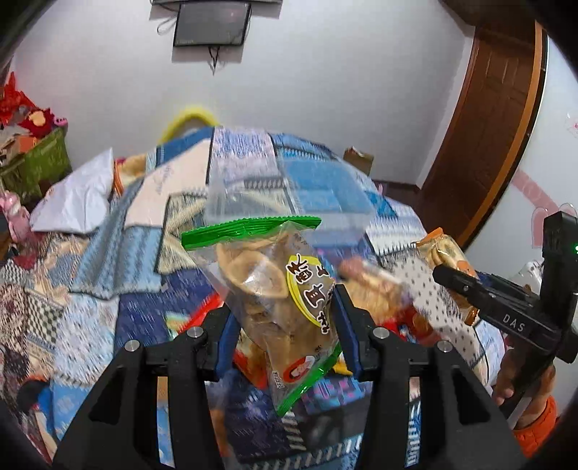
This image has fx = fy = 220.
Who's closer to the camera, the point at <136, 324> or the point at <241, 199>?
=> point at <136, 324>
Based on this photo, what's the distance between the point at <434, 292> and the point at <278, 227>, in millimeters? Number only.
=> 319
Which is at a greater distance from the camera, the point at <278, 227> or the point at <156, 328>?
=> point at <156, 328>
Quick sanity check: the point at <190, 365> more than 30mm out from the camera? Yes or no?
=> yes
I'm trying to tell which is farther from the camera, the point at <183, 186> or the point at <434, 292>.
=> point at <183, 186>
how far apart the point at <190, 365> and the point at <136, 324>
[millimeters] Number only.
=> 238
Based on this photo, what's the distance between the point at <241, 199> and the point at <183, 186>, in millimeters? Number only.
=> 132
